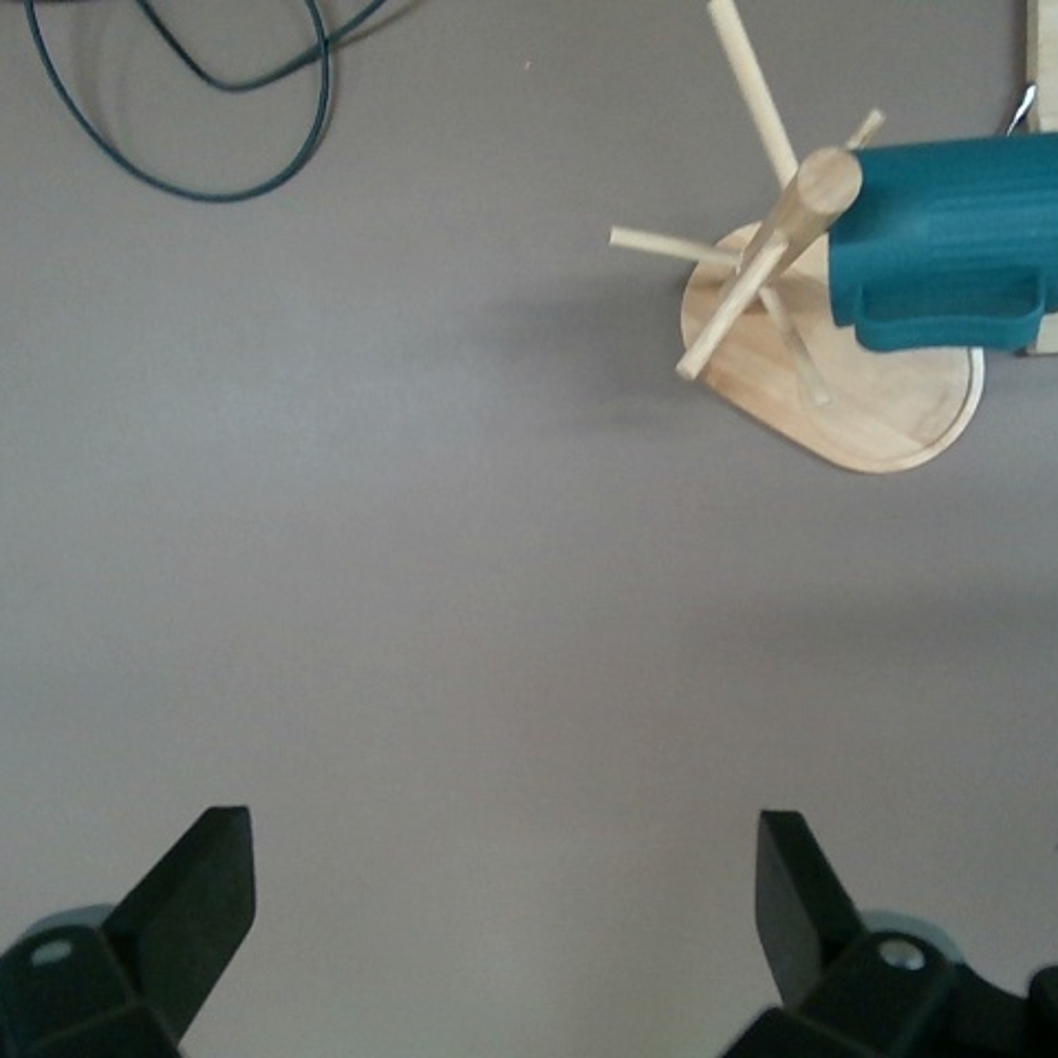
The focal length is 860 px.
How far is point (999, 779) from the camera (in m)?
0.634
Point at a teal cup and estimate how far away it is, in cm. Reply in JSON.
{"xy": [955, 243], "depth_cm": 35.7}
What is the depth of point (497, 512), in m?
0.640
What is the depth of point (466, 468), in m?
0.638
